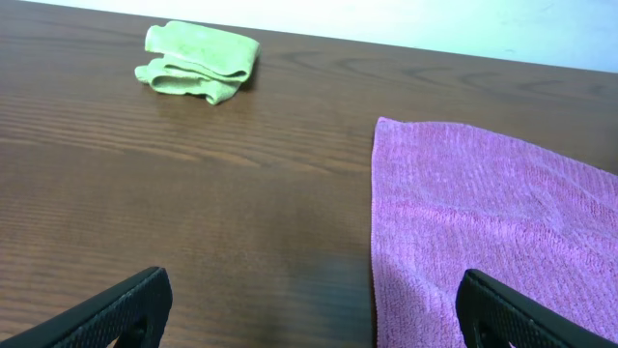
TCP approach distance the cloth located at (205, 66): 13 in.
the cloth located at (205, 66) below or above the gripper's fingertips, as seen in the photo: Above.
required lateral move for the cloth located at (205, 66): Left.
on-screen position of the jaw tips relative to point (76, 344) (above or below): Above.
